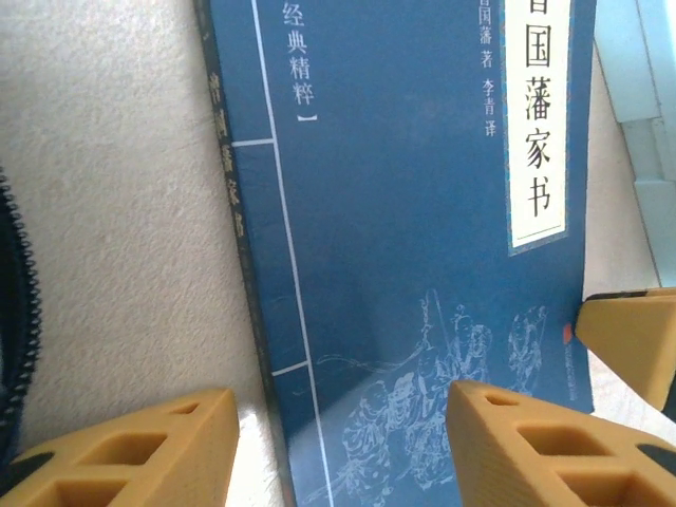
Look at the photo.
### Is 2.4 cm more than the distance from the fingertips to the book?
no

